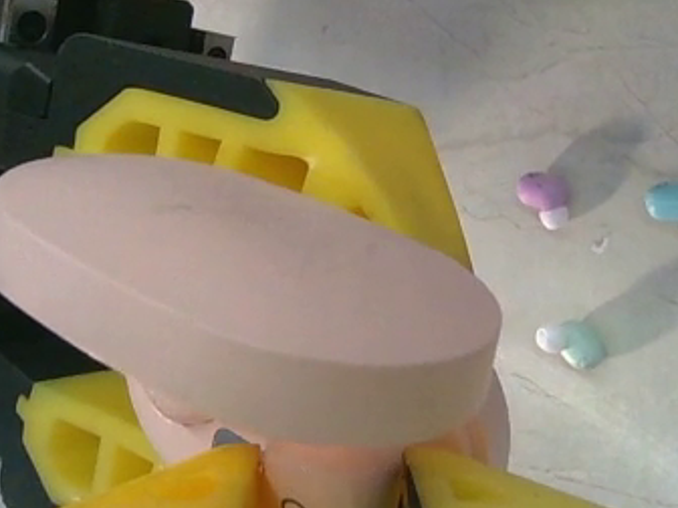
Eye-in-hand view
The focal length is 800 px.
The z-distance from the camera to the surface at (487, 448) is 3.8 inches.
Of the two, the surface at (493, 476) and the surface at (130, 462), the farther is the surface at (130, 462).
Along the camera's viewing axis, the surface at (428, 226) is 4.4 inches out.
The surface at (132, 466) and the surface at (301, 57) differ in depth, and the closer of them is the surface at (132, 466).
The direct distance between the surface at (132, 466) and the surface at (356, 148) works out to 2.5 inches.
The camera sees the surface at (356, 148) at a depth of 4.3 inches.
